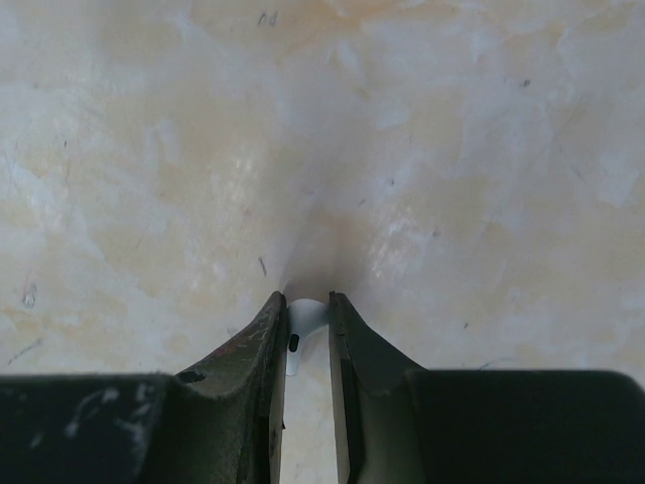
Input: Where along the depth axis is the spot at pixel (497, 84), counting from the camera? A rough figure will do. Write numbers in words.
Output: one hundred thirty-one millimetres
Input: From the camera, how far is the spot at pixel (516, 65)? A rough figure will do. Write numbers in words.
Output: one hundred twenty-nine millimetres
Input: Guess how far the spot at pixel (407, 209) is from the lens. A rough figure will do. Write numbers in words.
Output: one hundred forty-three millimetres
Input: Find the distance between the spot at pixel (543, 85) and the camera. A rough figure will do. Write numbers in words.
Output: one hundred thirty-one millimetres
